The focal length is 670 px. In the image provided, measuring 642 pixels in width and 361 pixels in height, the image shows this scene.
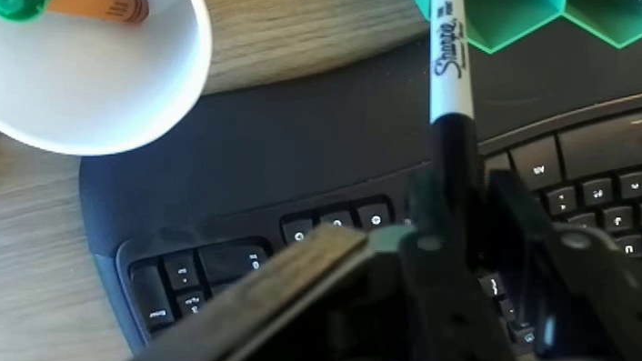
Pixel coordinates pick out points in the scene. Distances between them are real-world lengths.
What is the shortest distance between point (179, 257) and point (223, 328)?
25.8 centimetres

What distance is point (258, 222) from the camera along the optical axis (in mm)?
351

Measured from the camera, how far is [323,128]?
0.34 meters

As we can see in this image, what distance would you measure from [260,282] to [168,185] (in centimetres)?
23.9

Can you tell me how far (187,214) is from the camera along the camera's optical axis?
351mm

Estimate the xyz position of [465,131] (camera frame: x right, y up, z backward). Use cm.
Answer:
(3.7, 1.3, -16.7)

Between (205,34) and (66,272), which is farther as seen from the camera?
(66,272)

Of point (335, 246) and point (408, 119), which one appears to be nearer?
point (335, 246)

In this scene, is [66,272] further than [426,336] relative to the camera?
Yes

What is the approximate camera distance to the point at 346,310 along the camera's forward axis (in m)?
0.10

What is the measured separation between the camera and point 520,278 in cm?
13.9

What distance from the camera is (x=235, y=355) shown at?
0.336ft

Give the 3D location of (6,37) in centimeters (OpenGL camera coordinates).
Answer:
(-11.3, 5.2, -24.4)

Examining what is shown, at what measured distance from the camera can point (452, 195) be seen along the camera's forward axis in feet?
0.51

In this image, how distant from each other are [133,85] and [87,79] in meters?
0.02

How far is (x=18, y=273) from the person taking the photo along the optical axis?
1.334ft

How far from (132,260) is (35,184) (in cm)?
7.1
